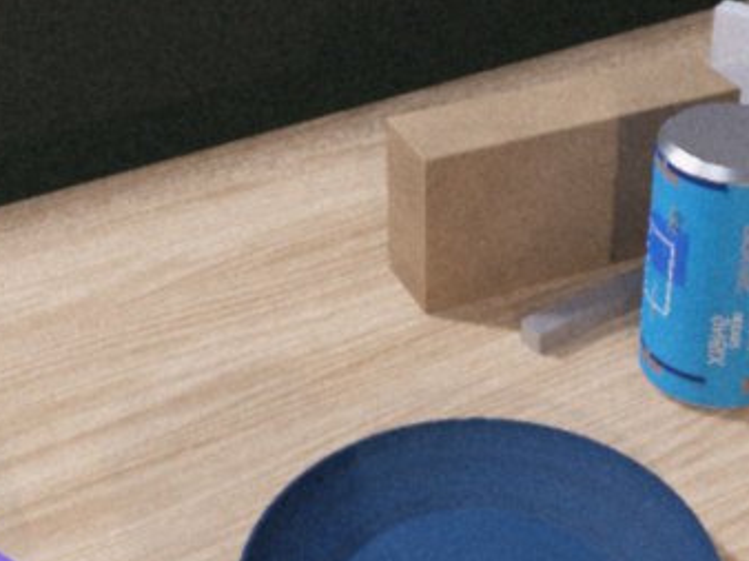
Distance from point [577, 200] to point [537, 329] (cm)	7.2cm
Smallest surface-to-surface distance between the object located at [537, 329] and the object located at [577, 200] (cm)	2.1cm
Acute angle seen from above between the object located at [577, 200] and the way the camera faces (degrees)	68°
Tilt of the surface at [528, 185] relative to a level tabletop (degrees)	90°
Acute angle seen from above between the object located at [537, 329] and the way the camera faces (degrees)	57°
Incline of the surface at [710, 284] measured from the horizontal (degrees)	90°
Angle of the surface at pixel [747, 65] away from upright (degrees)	0°
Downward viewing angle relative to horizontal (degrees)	35°
